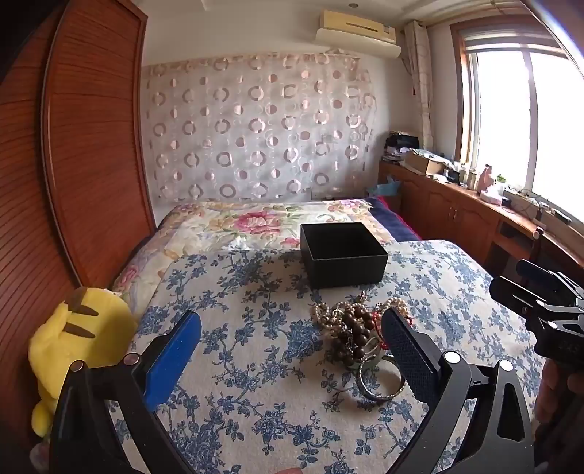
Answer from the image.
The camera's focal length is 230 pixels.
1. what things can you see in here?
there's a black box, some beaded jewelry, a bangle, a yellow plush toy, a bed, a wooden cabinet, a curtain, an air conditioner and a window.
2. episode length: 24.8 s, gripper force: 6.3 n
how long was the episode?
the episode was 24.8 s long.
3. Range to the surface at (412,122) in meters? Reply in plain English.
About 1.89 m from the camera.
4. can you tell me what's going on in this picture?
it's a bedroom seen from a gripper's camera, with a container and a pile of beads and bangles on a patterned cloth, and a window and wooden furniture around it.
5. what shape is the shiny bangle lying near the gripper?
it's round, like a ring.
